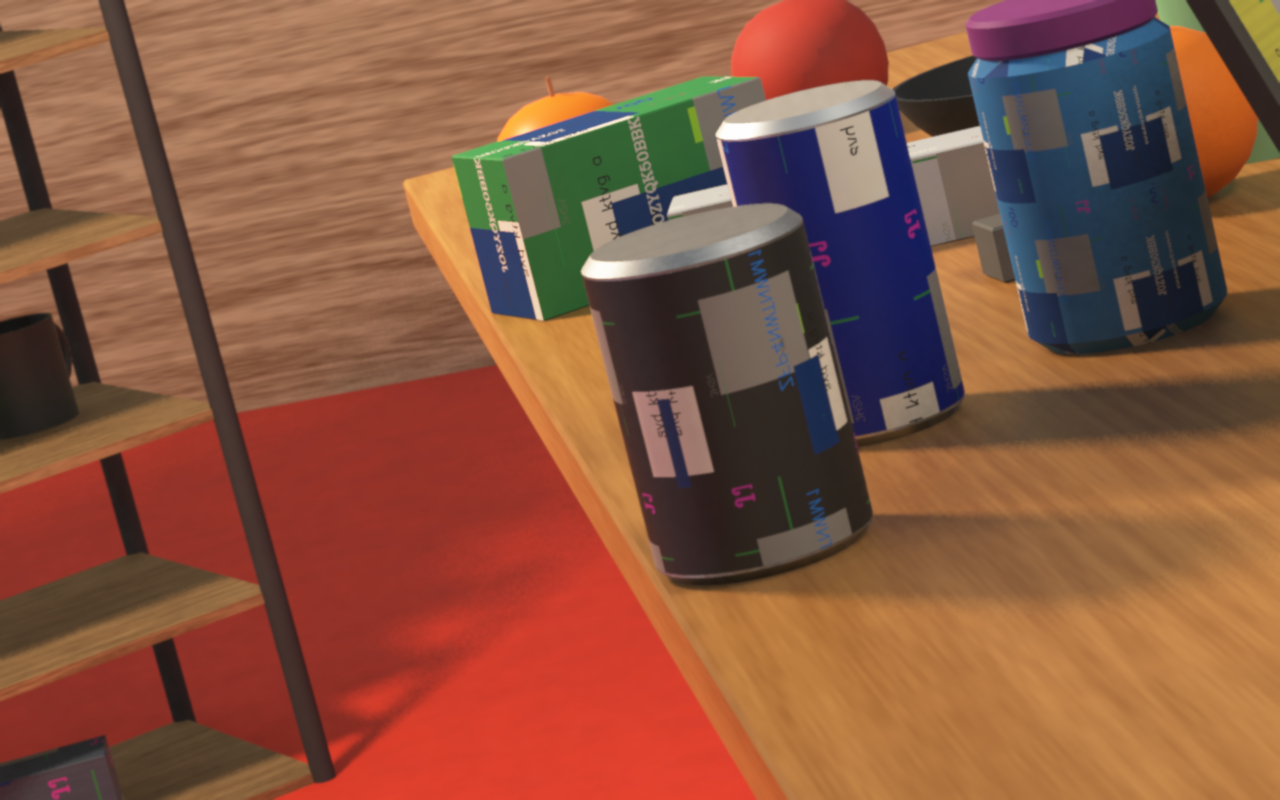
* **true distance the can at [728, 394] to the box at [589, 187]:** 0.6 m.
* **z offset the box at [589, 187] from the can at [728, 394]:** 0.6 m.
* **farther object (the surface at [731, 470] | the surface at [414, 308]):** The surface at [414, 308].
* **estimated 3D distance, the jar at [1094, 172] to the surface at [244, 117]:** 3.6 m.
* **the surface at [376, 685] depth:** 3.6 m.
